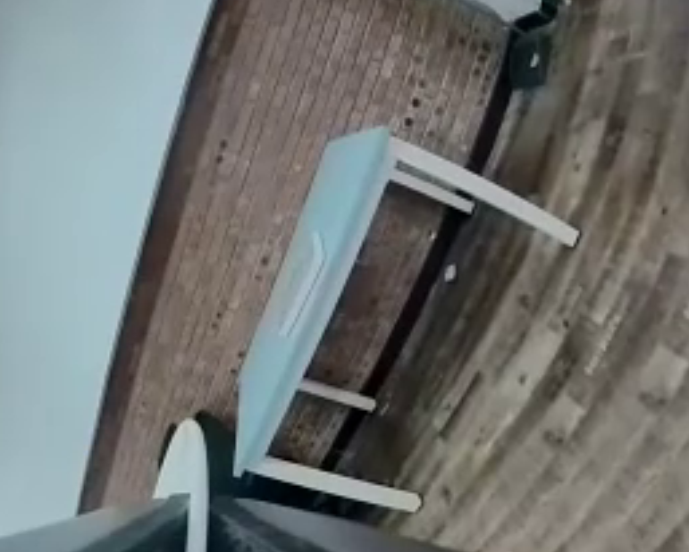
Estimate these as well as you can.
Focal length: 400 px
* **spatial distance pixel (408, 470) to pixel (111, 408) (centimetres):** 170.7
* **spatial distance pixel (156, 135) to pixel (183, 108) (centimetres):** 22.2
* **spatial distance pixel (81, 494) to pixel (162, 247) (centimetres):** 190.2
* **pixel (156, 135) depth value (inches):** 64.5
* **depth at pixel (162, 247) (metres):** 1.903
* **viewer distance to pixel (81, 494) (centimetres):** 215.0
